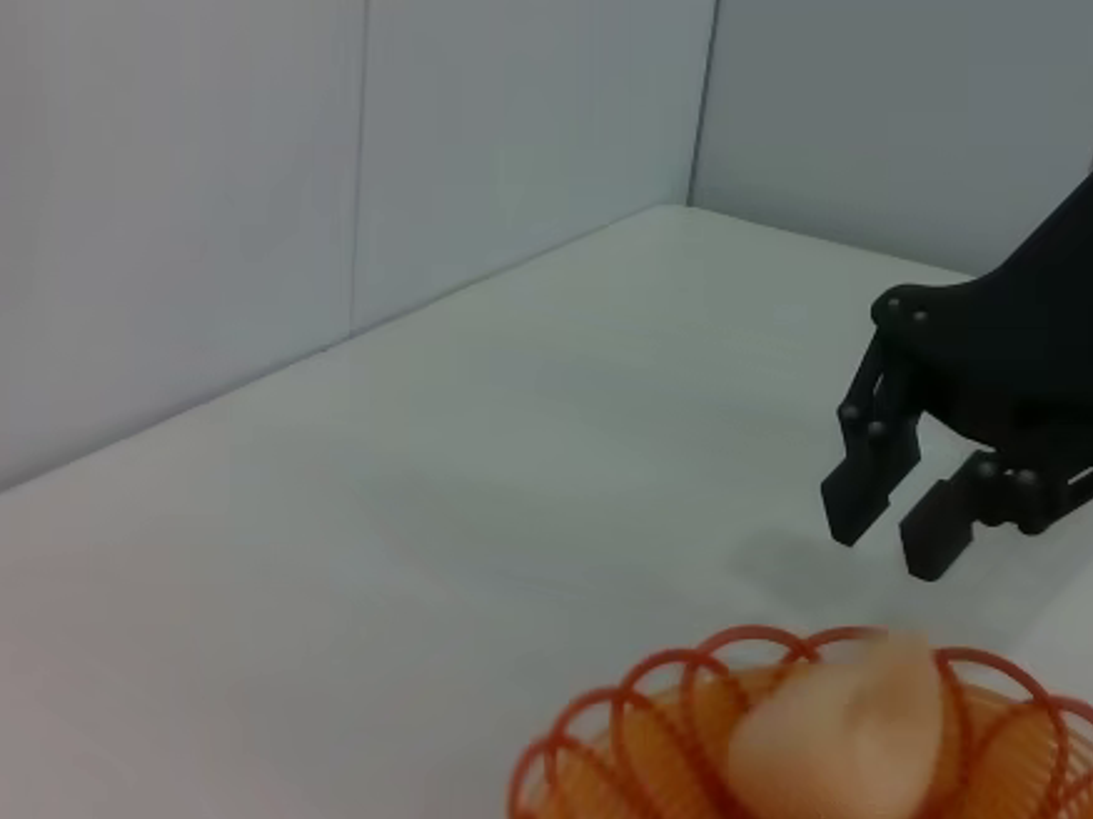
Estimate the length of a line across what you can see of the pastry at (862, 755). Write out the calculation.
Real span ≈ 4.7 cm
Endpoints: (792, 675), (915, 815)
Span in pixels = √((915 - 792)² + (815 - 675)²) = 186 px
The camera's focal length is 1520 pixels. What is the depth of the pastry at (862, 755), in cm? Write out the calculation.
Depth = focal length × real span / span in pixels = 1520 × 4.7 / 186 = 38.4 cm
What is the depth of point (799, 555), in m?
0.533
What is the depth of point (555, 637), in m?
0.461
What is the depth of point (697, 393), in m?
0.658
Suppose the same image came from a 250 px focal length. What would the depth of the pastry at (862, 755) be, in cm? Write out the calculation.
Depth = focal length × real span / span in pixels = 250 × 4.7 / 186 = 6.3 cm
